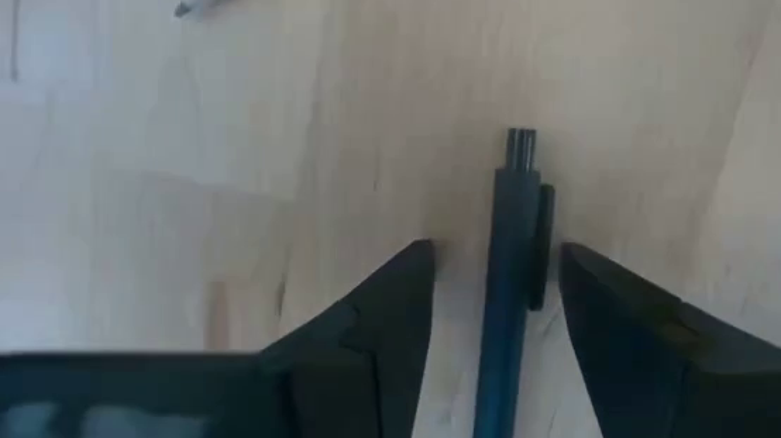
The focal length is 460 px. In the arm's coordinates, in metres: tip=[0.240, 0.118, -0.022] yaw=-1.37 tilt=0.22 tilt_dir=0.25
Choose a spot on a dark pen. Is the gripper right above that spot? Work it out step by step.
Dark pen: pixel (509, 254)
Where the gripper would land: (498, 274)
Gap right in the picture ≈ 0.002 m
Gap up in the picture ≈ 0.009 m
Picture right, in the arm's axes = (cos(yaw), sin(yaw)) = (cos(-1.37), sin(-1.37)) = (0.199, -0.980)
Picture up, in the arm's axes = (-sin(yaw), cos(yaw)) = (0.980, 0.199)
Move = gap right · picture right + gap up · picture up = 0.002 · (0.199, -0.980) + 0.009 · (0.980, 0.199) = (0.009, 0.000) m
Goal = tip + move = (0.240, 0.118) + (0.009, 0.000) = (0.249, 0.118) m
Distance to move = √(0.009² + 0.000²) = 0.009 m
Lined up (within 0.02 m)? 0.009 < 0.02, so yes
